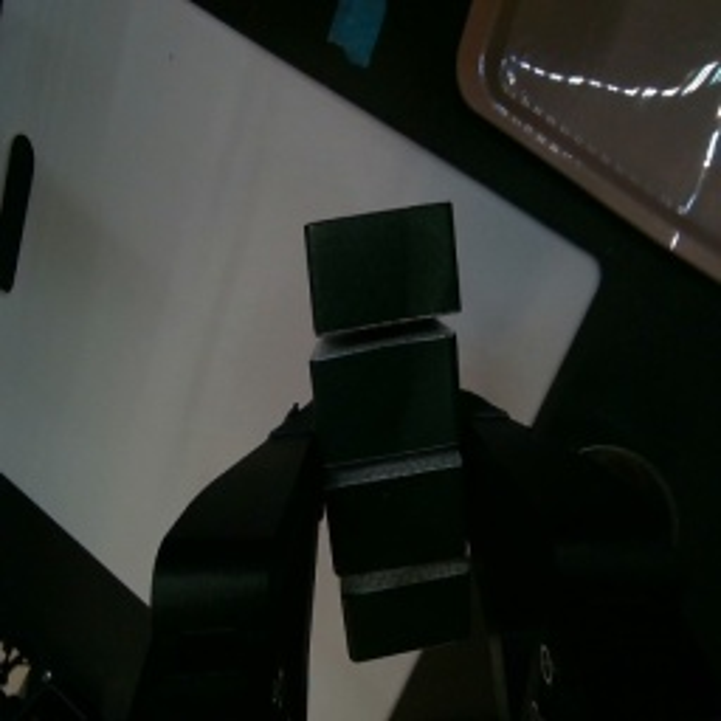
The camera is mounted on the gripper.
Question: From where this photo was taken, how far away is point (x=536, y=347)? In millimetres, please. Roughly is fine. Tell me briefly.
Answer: Roughly 222 mm from the viewpoint.

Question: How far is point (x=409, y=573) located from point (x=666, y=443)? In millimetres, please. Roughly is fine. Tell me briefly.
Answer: Around 178 mm, point to point.

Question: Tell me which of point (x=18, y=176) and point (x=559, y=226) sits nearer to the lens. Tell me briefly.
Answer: Going with point (x=559, y=226).

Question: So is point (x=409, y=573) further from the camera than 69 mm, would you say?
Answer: Yes.

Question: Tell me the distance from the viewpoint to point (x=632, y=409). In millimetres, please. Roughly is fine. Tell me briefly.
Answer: It's 219 mm away.

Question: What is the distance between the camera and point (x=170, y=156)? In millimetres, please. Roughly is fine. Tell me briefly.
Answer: Its depth is about 274 mm.

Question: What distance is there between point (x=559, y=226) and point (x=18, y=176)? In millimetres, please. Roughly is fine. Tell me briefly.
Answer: They're about 359 mm apart.

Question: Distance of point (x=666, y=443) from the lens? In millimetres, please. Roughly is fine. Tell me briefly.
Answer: It's about 216 mm away.

